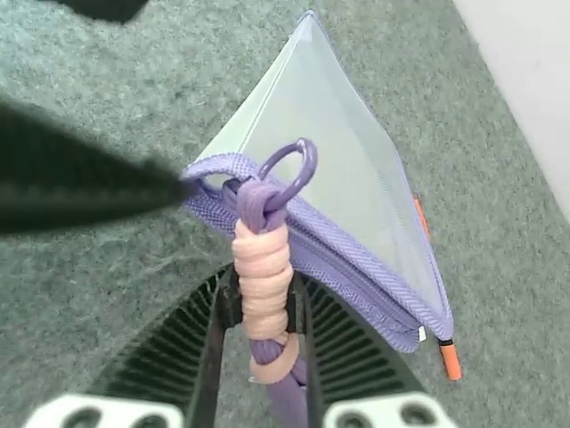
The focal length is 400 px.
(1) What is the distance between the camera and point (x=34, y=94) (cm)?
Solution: Around 23.2 centimetres
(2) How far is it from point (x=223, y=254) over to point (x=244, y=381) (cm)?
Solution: Around 7.7 centimetres
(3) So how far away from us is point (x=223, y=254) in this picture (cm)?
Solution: Around 25.5 centimetres
